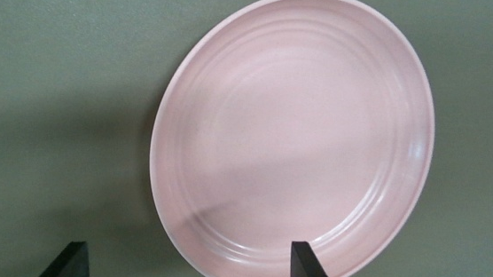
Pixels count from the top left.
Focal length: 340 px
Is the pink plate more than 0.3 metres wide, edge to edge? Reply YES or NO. NO
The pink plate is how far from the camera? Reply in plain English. The pink plate appears at a camera distance of 0.239 metres.
